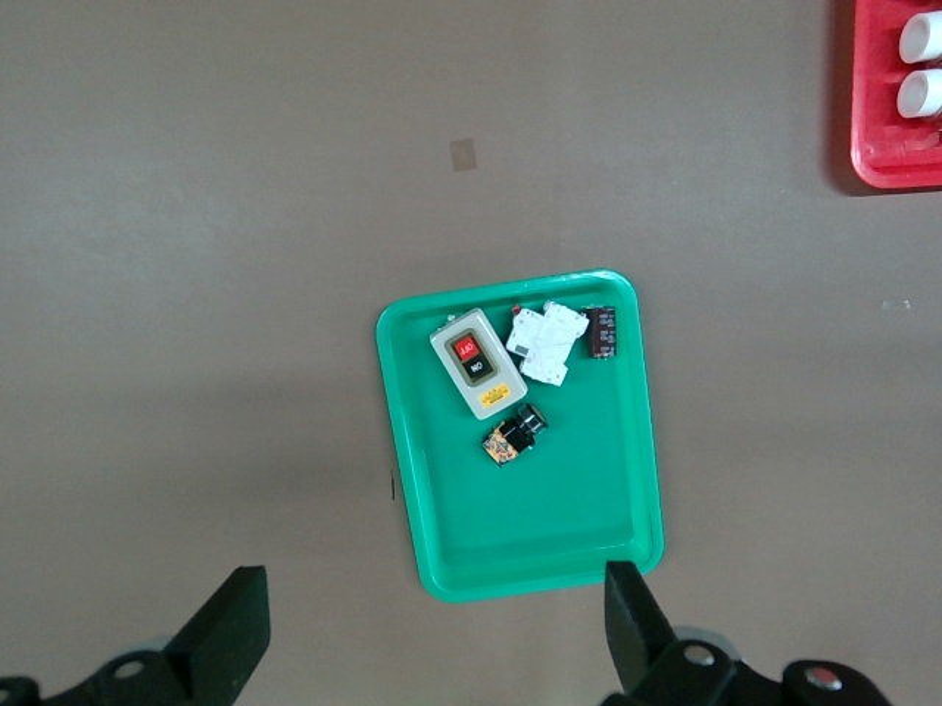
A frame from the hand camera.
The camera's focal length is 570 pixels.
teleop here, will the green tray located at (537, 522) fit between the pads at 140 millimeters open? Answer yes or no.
No
